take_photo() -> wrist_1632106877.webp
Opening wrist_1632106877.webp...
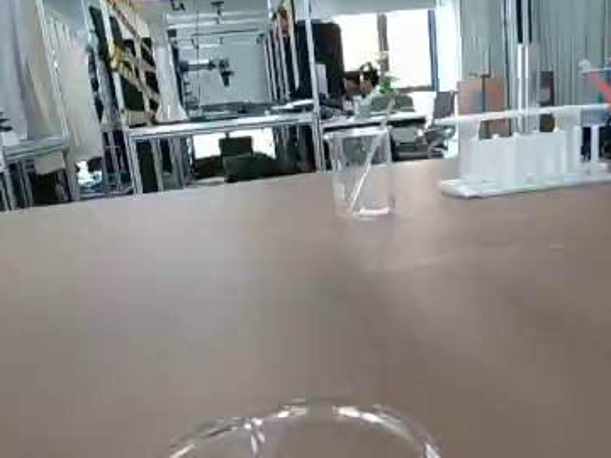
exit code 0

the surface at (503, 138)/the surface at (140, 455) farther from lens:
the surface at (503, 138)
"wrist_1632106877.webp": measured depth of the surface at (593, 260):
49.2 cm
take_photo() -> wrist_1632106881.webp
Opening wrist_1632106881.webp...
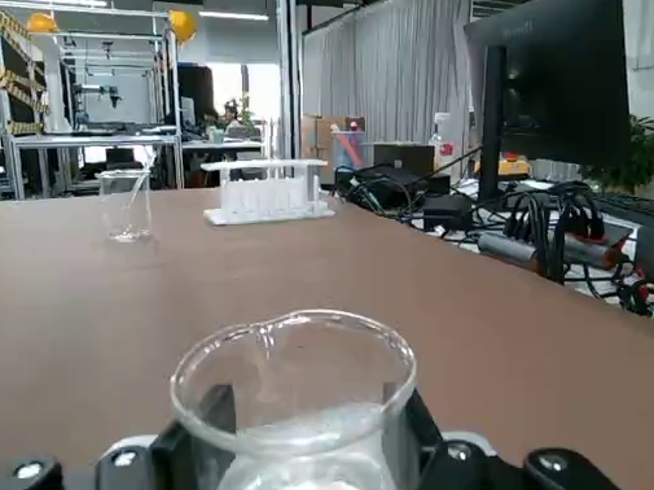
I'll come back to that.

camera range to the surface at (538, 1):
92.8 cm
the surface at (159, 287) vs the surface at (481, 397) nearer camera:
the surface at (481, 397)
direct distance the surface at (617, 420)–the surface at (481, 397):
7.7 cm
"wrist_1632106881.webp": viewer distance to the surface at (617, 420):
29.0 cm
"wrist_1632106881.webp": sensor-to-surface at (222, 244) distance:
71.9 cm
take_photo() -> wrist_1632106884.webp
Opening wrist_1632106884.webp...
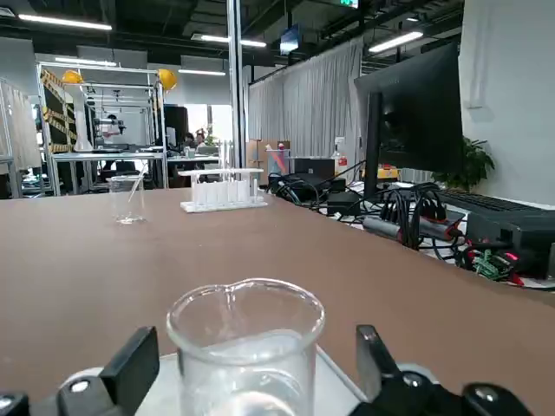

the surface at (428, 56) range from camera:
86.2 cm
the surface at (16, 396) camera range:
9.2 cm
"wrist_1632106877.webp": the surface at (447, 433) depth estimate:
26.3 cm
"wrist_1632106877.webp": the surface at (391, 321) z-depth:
40.9 cm
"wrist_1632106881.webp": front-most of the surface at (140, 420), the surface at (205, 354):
the surface at (205, 354)
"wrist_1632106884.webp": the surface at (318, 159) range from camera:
119.8 cm
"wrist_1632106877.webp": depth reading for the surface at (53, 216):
108.3 cm
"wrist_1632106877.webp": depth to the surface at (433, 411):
28.5 cm
